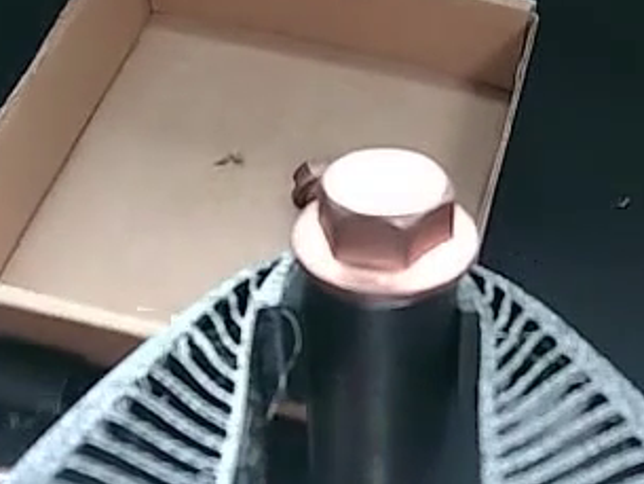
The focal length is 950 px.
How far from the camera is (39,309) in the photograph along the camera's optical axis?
0.928ft

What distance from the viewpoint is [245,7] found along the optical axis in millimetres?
380

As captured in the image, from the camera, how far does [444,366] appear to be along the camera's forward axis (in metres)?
0.12

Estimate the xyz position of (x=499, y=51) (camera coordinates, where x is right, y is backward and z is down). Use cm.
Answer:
(6.7, -35.0, -7.1)

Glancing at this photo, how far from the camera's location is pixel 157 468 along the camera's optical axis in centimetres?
9.2

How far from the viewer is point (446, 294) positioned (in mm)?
115

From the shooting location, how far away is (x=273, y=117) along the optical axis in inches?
14.28

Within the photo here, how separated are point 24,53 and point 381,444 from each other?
31.0 cm

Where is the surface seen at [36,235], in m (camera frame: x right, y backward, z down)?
(-0.096, -0.341, -0.003)

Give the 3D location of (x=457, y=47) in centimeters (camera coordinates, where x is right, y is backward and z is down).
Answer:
(5.1, -35.6, -7.4)

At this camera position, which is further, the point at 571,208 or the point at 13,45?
the point at 13,45

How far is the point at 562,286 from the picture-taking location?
0.32m

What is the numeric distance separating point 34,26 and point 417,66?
0.517 ft

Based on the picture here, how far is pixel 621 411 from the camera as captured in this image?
9.7cm

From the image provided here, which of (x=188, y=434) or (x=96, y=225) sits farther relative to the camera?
(x=96, y=225)

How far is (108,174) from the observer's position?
13.93 inches

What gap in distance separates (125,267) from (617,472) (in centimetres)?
25.8

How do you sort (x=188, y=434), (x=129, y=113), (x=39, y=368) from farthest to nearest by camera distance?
(x=129, y=113), (x=39, y=368), (x=188, y=434)

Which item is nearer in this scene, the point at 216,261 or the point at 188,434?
the point at 188,434

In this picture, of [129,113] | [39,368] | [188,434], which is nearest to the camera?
[188,434]

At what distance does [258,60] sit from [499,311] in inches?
10.93

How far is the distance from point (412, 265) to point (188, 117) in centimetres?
26.3

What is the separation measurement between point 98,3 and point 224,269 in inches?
4.61
